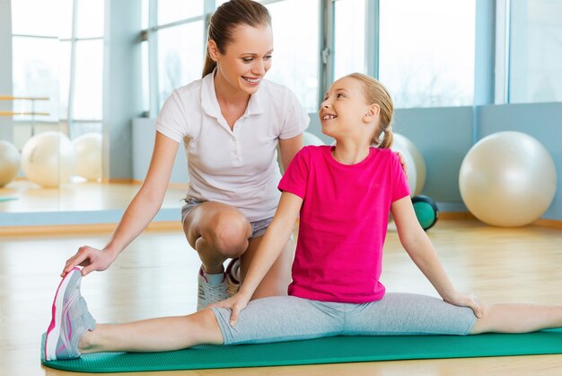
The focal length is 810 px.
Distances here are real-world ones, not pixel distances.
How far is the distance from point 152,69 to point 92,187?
0.96 m

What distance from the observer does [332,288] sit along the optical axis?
81.3 inches

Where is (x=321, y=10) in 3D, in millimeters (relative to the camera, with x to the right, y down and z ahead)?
(320, -1389, 6367)

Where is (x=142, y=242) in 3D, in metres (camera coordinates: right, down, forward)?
(-0.77, 0.30, 4.48)

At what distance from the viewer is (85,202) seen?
5.20m

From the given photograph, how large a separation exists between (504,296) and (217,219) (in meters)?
1.18

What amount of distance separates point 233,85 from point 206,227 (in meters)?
0.40

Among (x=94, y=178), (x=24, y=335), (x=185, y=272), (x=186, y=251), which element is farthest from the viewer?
(x=94, y=178)

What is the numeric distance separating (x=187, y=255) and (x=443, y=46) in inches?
124

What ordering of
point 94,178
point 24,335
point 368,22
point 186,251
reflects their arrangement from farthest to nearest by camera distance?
point 368,22, point 94,178, point 186,251, point 24,335

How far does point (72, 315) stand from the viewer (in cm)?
184

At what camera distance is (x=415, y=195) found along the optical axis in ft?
18.0

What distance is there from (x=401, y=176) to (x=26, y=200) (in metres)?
3.49

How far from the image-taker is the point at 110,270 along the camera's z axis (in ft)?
11.3

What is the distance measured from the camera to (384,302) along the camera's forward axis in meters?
2.12

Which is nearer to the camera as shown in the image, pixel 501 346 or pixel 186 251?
pixel 501 346

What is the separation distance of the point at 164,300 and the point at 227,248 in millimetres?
612

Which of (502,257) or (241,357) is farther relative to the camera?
(502,257)

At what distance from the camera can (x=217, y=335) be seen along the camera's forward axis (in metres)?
1.98

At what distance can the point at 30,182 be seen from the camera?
16.8 feet

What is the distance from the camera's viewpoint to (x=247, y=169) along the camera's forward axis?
93.0 inches

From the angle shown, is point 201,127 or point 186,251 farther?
point 186,251

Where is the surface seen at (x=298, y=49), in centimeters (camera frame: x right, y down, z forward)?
(13, -106, 624)
